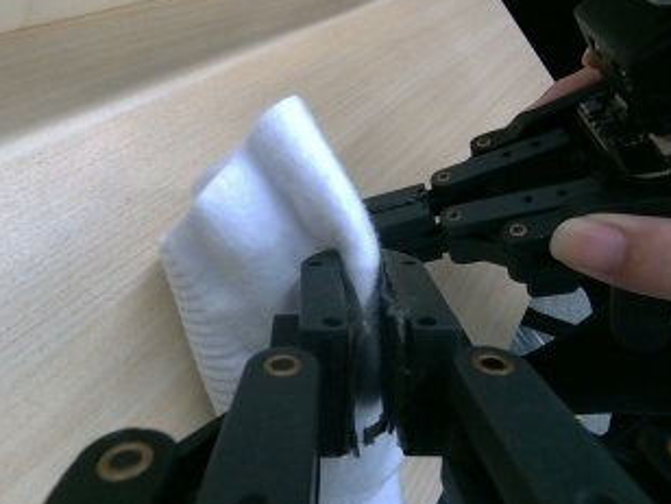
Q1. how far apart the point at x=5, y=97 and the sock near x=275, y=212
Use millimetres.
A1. 99mm

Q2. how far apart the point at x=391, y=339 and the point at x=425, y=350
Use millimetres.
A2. 11mm

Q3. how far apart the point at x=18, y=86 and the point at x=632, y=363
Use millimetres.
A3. 415mm

